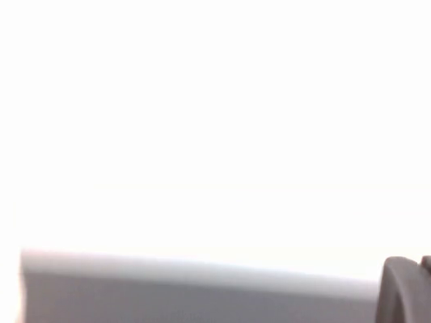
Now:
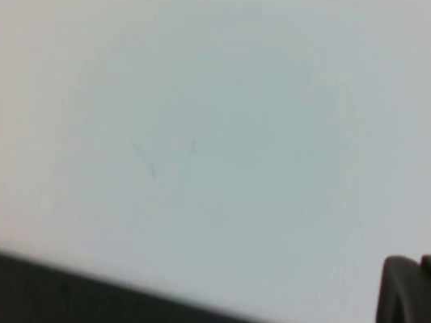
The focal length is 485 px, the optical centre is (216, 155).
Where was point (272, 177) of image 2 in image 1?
[316, 78]
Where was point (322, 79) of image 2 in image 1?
out of view
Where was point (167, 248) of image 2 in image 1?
[220, 194]
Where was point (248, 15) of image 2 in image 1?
out of view
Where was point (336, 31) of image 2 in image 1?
out of view
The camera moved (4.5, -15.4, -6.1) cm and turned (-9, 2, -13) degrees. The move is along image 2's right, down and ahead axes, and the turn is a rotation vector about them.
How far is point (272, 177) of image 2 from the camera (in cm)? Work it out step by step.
Match in image 1: (316, 78)
Lens distortion: small
Without the rotation = (316, 78) rotated by (9, -2, 13) degrees = (326, 22)
Disparity in y = 22 - 177 = -155 px
Pixels from centre = 22 - 155 = -133 px
Depth = (focal length * move down - pixels from centre * move ahead) / disparity = (485 * (-15.4) - (-133) * (-6.1)) / (-155) = (-7469 - 811.3) / (-155) = -8280.3 / (-155) = 53.4 cm
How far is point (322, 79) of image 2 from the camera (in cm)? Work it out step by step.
Match in image 1: out of view, so can't triangulate
Depth by eye ≈ 49.9 cm
